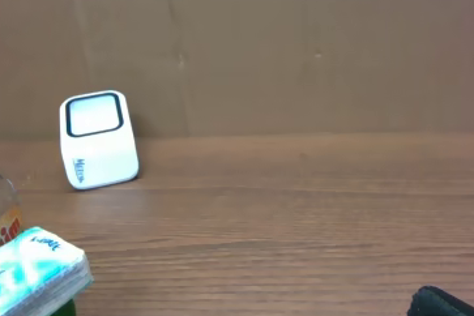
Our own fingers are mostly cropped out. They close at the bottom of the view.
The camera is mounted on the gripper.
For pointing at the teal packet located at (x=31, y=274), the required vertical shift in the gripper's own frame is down.
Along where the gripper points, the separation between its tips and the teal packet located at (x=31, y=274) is 0.11 m.
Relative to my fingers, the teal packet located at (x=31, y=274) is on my left.
